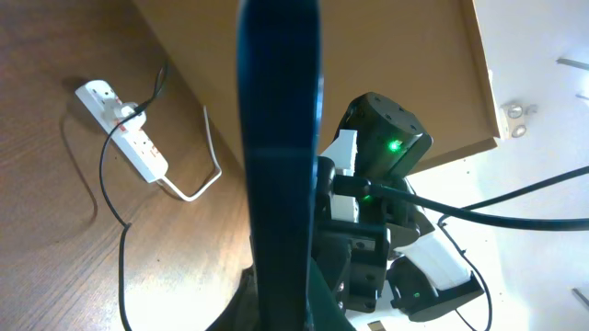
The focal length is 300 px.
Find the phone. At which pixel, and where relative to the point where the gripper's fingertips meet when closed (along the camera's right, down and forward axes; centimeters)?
[280, 138], offset (-0.1, -3.8, -4.9)

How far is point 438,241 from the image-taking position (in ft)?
1.130

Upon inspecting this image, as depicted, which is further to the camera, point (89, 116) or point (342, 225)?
point (89, 116)

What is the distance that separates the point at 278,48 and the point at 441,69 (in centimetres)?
90.4

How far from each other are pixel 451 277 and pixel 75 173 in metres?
0.562

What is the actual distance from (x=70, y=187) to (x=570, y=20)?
3089 mm

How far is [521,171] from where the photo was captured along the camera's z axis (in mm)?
2679

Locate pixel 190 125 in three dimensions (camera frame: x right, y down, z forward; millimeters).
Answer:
(-287, -111, 816)

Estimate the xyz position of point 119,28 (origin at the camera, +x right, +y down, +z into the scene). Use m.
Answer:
(-0.414, -0.325, 0.697)

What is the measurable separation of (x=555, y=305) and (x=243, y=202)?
3.714 metres

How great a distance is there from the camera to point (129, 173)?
54.7 centimetres

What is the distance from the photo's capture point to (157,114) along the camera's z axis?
700 mm

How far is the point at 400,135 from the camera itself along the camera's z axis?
222 millimetres

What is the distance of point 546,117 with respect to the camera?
2475mm

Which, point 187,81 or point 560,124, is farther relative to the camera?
point 560,124

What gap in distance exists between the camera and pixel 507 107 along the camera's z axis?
247.4 cm

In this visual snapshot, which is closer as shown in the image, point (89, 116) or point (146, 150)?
point (89, 116)

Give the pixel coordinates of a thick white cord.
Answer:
(190,199)

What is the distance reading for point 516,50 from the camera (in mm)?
2277

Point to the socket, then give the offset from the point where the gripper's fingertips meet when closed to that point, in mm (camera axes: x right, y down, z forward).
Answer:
(138, 146), offset (-294, -70, 465)
